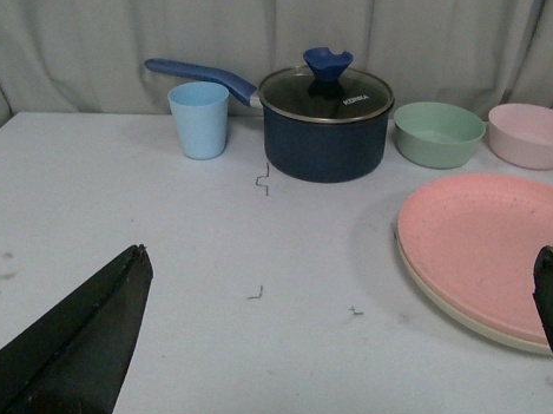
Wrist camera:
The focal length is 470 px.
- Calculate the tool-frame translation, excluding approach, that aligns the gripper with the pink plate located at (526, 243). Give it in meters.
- 0.230 m right, then 0.248 m down.
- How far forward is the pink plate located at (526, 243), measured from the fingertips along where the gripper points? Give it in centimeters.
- About 28.5 cm.
